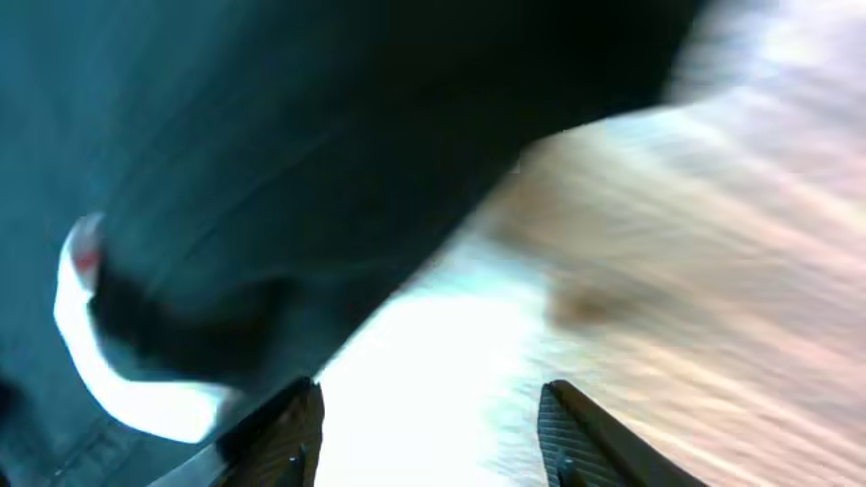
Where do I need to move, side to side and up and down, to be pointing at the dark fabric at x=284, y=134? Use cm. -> The lateral and vertical move bringing the gripper in line with the dark fabric at x=284, y=134 is 3.5 cm to the left and 5.1 cm up.
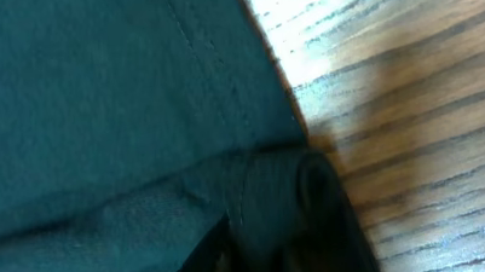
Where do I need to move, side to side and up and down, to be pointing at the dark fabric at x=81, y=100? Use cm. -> The lateral and vertical move bringing the gripper in line with the dark fabric at x=81, y=100 is 5.3 cm to the left and 2.2 cm up.
